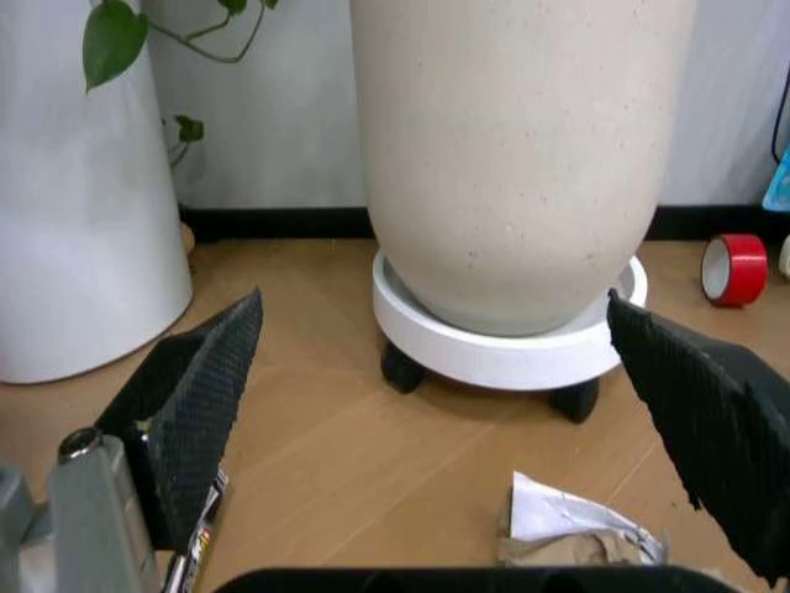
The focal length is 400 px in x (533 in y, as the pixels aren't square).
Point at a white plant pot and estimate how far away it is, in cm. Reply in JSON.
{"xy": [516, 117], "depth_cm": 37.5}
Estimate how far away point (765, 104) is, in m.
0.773
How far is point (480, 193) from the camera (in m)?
0.409
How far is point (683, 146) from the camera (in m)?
0.817
